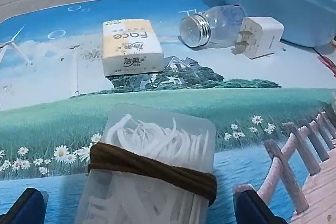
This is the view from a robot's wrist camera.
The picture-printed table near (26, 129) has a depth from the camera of 5.7 inches.
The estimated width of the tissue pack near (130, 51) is 1.8 inches.
